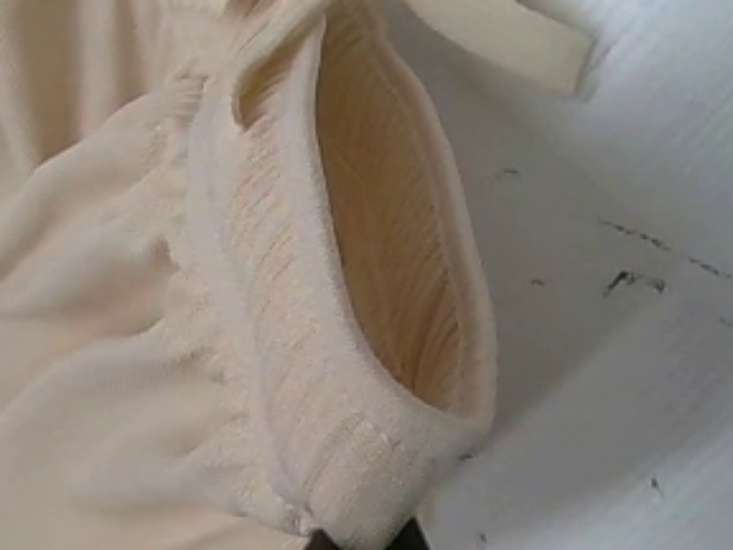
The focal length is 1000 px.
farther one between the point at [495, 42] and the point at [377, 541]: point at [495, 42]
the point at [507, 57] range from camera (cm): 23.2
the point at [311, 281] or the point at [174, 416] in front: point at [311, 281]
the point at [26, 375] depth estimate (cm): 27.8
distance from camera to the point at [456, 67] (cm): 24.2
